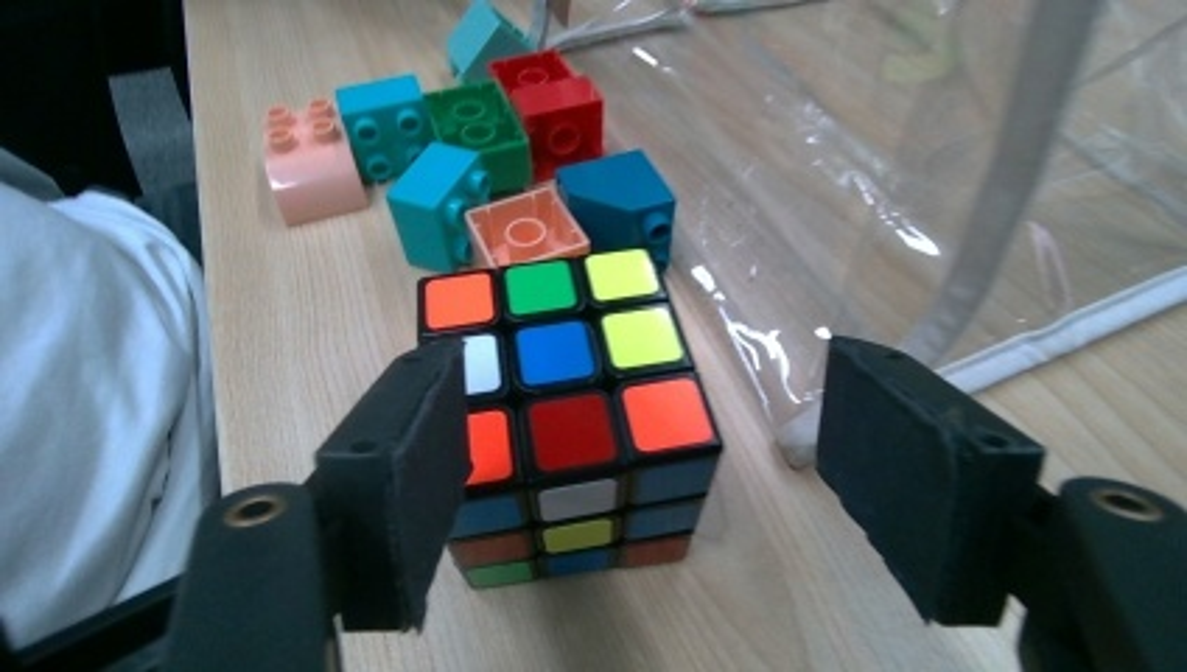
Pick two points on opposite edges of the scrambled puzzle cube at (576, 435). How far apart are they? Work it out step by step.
Physical size ≈ 7.5 cm
Endpoints: (552, 263), (596, 570)
Size in pixels = √((596 - 552)² + (570 - 263)²) = 310 px
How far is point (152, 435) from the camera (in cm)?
21.2
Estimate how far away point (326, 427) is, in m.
0.181
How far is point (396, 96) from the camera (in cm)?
23.0
